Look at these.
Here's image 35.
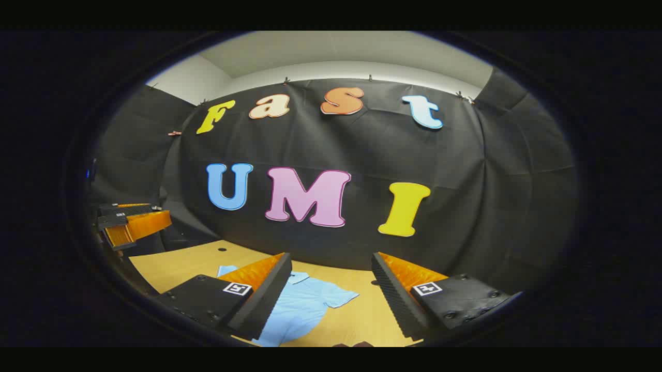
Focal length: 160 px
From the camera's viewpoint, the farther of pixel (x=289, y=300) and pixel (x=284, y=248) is pixel (x=284, y=248).
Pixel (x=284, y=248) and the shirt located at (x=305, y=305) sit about 38.7cm from each other.
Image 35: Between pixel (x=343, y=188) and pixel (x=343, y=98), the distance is 50.2cm.
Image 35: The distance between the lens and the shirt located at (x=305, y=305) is 43.8cm.
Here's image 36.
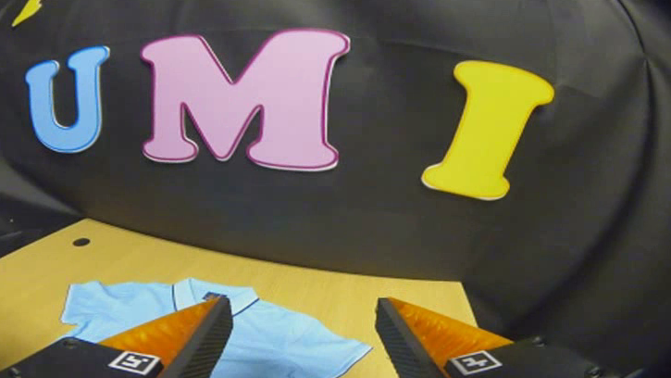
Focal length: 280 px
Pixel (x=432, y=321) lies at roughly 11.2cm from the camera.
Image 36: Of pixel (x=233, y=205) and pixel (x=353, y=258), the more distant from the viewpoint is pixel (x=353, y=258).
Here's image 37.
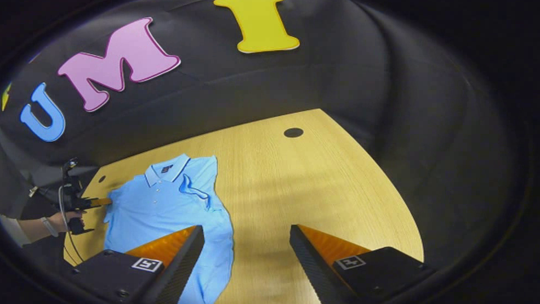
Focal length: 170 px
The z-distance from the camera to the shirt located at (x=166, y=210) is 31.6cm.
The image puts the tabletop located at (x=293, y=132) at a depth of 50.0cm.
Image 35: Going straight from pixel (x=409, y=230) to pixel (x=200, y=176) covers 111.0cm.
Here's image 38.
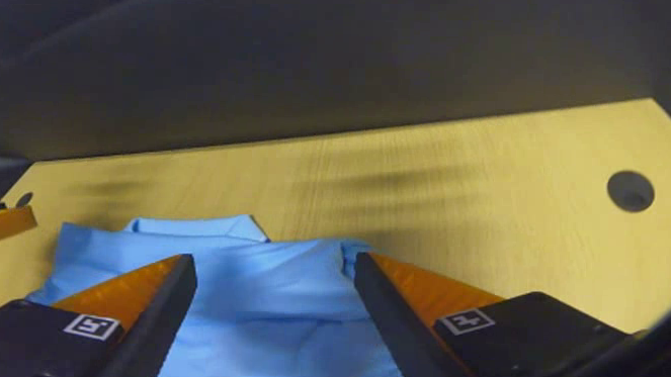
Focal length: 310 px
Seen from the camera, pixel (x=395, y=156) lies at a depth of 30.2cm.
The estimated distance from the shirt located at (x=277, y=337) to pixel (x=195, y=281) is 8.6cm.
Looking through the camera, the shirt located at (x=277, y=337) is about 18.8cm away.
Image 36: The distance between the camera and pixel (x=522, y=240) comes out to 55.5cm.
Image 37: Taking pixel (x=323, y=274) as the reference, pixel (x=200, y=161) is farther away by 38.3cm.
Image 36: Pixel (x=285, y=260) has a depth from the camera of 61.9cm.
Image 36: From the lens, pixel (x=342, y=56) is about 37.5cm away.
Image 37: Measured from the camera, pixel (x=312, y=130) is 49.7cm away.
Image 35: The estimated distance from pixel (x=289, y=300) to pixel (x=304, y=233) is 37.4cm.
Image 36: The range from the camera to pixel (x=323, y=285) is 60.4cm.
